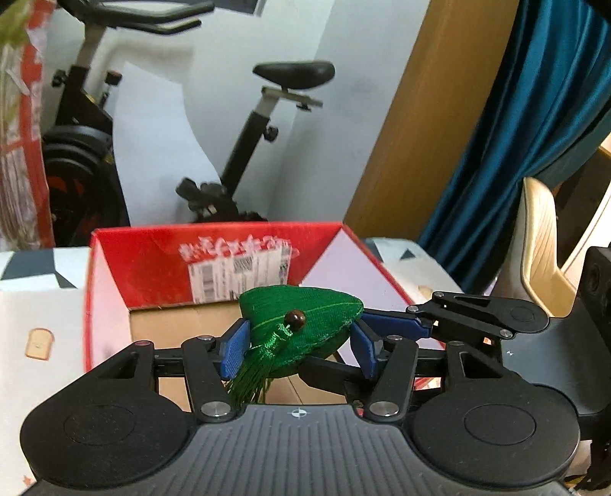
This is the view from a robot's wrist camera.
Tell me how far into the scene the spot at pixel (397, 377) sits, measured from the camera. (Unit: cm) about 7.4 cm
Which is closest to the camera between the spot at pixel (130, 400) and the spot at pixel (505, 97)? the spot at pixel (130, 400)
Which of the spot at pixel (225, 377) and the spot at pixel (508, 81) is at the greater distance from the camera? the spot at pixel (508, 81)
For this image, determine the depth of the spot at pixel (542, 273). (Unit: cm) about 67.7 cm
need distance the spot at pixel (508, 81) to the spot at pixel (447, 149)
(Unit: cm) about 36.1 cm
What's the distance from my viewpoint to the spot at pixel (447, 149)? (Unit: cm) about 73.3 cm
